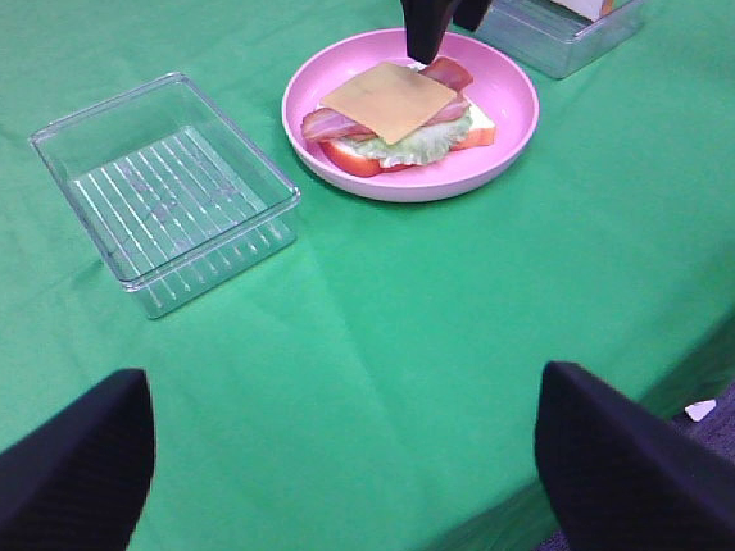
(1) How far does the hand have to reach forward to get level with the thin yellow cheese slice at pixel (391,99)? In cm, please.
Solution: 42 cm
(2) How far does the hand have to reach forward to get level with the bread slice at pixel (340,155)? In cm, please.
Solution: 39 cm
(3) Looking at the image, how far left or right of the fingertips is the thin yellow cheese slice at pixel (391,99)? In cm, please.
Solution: 5 cm to the right
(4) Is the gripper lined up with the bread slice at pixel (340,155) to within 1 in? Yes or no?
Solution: no
